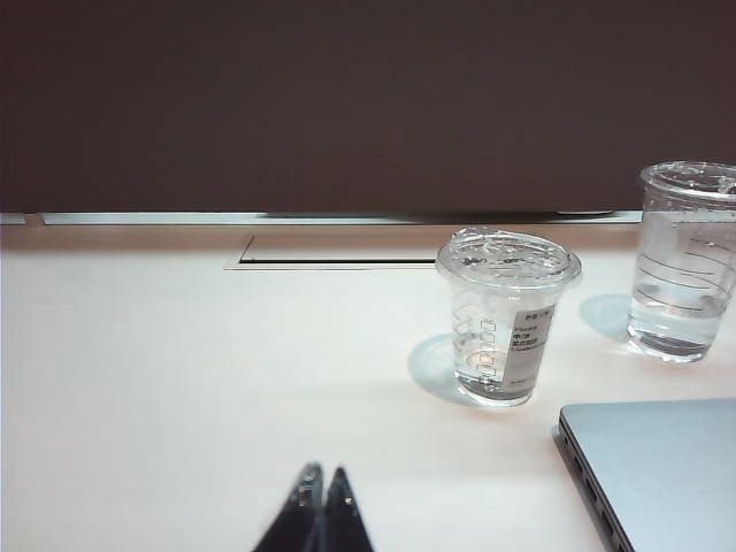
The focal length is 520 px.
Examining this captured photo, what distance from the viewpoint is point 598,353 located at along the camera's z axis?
0.444m

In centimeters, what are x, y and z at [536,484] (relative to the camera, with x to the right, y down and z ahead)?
(9.6, 12.5, 31.6)

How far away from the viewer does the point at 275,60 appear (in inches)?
25.06

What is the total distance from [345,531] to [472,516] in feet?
0.794

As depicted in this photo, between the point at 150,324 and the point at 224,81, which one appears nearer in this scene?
the point at 150,324

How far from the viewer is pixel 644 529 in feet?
0.859

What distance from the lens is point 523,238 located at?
0.374 meters

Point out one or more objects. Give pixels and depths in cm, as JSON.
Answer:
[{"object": "cup", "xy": [506, 319], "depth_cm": 34.1}]

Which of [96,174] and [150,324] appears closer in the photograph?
[150,324]

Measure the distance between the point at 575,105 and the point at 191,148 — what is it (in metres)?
0.497

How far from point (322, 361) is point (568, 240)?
405mm

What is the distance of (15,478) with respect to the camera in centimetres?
32.0

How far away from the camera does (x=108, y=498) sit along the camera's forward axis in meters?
0.308

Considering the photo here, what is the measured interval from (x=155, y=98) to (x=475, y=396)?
0.545 meters

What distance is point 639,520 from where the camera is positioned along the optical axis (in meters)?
0.267

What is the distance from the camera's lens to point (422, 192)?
2.347 ft

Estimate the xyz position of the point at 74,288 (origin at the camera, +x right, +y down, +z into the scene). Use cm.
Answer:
(-32.5, 1.1, 56.2)

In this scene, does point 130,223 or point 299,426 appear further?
point 130,223
